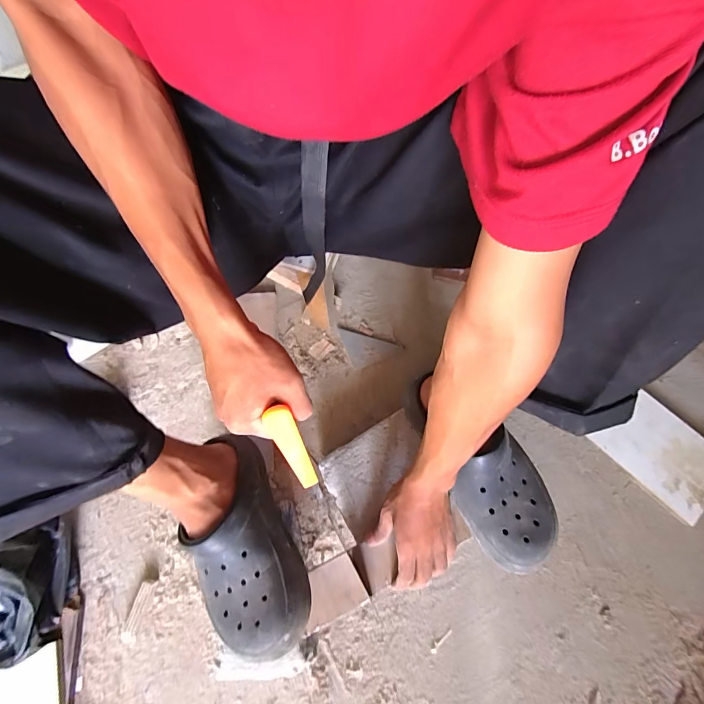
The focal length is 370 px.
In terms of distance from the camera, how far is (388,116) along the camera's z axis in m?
0.241

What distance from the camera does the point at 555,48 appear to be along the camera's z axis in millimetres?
151

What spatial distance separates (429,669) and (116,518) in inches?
20.44

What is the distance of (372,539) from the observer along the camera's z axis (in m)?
0.490

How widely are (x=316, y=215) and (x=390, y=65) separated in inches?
7.25

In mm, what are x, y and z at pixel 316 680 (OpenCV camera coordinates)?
(-49, 457, 525)

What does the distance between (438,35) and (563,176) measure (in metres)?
0.094

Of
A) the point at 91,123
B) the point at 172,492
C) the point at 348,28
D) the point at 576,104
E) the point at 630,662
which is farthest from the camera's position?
the point at 630,662

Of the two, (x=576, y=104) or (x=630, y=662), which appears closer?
(x=576, y=104)

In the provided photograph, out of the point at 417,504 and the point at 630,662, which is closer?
the point at 417,504

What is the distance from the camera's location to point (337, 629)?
0.545 meters

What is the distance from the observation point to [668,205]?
0.197m

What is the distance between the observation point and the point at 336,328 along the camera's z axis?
0.699 meters

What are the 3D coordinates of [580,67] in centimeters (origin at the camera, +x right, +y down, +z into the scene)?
(9.6, -12.0, 15.1)

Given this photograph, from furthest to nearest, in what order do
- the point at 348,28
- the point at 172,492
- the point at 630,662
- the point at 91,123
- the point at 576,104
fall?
the point at 630,662
the point at 172,492
the point at 91,123
the point at 348,28
the point at 576,104

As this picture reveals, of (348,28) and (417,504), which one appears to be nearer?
(348,28)

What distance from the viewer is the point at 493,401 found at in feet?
0.944

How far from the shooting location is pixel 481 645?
0.532 metres

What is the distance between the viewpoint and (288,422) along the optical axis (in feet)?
1.008

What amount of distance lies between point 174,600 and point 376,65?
0.693m

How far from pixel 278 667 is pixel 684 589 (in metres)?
0.598

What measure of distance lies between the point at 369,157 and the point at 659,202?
0.220 meters

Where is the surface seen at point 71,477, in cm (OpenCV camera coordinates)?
(-24.5, 10.9, 33.5)
